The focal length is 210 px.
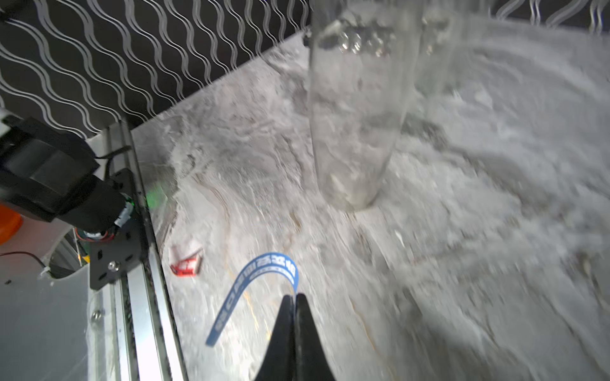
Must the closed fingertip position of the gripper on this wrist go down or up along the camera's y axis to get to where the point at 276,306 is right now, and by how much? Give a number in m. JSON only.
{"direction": "down", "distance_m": 0.063}

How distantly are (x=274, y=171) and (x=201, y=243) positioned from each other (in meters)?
0.134

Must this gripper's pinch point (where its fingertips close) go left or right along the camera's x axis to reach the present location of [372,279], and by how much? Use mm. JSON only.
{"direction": "right", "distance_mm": 76}

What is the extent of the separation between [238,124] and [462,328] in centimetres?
40.2

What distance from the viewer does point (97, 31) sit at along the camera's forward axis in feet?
1.359

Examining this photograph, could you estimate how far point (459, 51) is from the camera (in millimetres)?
385

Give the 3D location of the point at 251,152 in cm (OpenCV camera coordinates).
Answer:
(-7.3, -5.2, 35.4)

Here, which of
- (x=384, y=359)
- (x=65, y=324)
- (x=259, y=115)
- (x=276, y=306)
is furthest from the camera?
(x=259, y=115)

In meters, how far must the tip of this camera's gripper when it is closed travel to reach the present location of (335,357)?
0.129

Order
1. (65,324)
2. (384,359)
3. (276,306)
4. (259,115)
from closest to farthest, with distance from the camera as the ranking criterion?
(384,359) → (276,306) → (65,324) → (259,115)

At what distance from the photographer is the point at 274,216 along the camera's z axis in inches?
10.89

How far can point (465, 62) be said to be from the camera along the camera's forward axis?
36.7 cm

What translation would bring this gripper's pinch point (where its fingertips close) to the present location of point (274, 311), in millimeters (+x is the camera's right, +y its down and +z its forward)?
(-22, 66, 119)

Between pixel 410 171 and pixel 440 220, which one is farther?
pixel 410 171

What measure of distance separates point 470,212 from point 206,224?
31.7cm

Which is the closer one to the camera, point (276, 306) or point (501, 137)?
point (276, 306)

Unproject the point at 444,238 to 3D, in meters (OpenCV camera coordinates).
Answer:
(0.153, 0.050, 0.219)

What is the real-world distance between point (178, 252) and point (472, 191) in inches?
14.21

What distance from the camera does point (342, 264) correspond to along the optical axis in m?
0.226

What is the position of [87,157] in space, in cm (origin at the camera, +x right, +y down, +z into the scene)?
(-25.3, -3.3, 25.9)

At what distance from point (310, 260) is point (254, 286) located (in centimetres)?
6.6

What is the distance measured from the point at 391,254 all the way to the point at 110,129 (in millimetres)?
630

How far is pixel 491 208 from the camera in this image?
0.739ft

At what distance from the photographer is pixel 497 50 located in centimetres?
36.4

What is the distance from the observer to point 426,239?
0.728 feet

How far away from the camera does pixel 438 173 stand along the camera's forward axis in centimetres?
26.1

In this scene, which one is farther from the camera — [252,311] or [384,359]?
[252,311]
